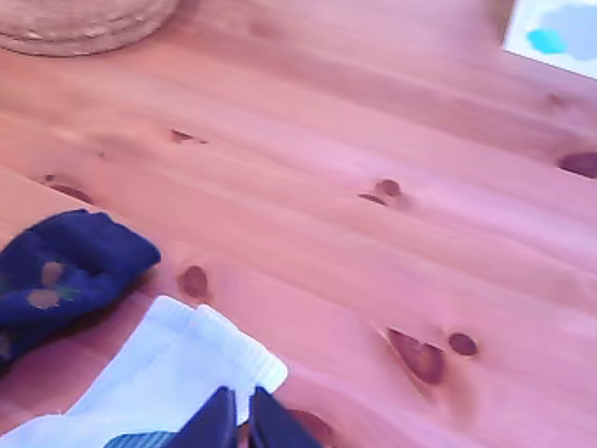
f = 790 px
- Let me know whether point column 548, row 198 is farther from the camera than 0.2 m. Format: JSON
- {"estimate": true}
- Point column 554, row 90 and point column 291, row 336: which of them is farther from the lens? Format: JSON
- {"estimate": "point column 554, row 90"}
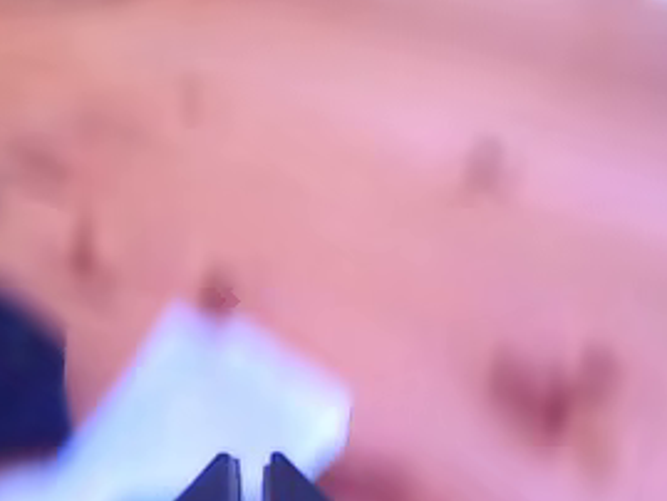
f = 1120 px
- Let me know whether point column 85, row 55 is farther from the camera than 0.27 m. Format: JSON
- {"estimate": true}
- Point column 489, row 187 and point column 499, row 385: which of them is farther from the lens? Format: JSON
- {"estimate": "point column 489, row 187"}
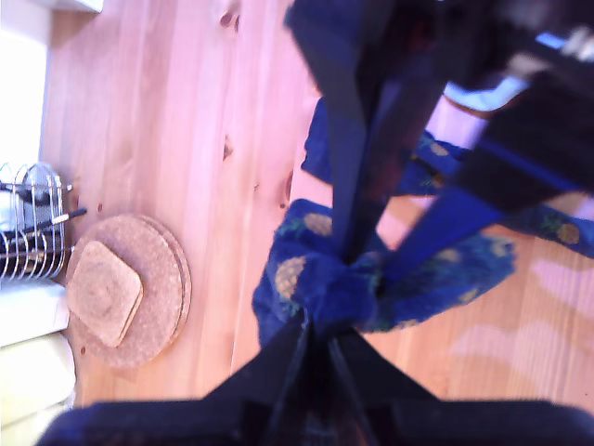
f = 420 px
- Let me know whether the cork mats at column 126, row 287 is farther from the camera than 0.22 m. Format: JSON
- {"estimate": true}
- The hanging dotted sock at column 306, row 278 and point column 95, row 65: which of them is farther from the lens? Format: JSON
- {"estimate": "point column 95, row 65"}
